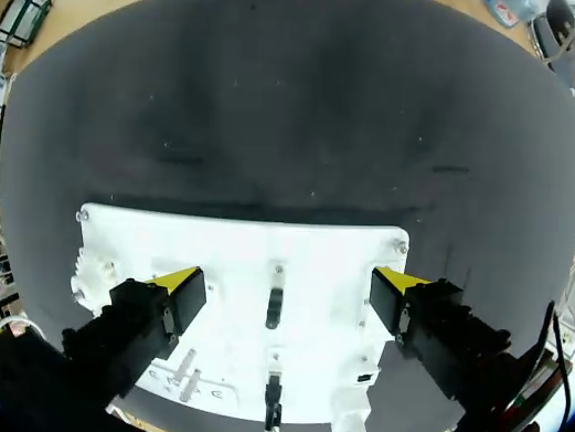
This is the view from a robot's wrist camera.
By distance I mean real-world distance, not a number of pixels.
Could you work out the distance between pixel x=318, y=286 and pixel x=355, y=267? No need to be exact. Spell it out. Three centimetres.
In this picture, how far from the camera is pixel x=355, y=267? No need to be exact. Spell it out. Sixteen centimetres.
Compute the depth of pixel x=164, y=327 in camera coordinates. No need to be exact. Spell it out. Seven centimetres.
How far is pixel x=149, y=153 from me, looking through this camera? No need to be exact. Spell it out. Sixteen centimetres.
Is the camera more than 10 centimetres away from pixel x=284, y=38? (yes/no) Yes.
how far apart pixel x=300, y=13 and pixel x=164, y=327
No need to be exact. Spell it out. Twenty-two centimetres.
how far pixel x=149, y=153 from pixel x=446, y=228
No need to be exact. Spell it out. Twenty-four centimetres.
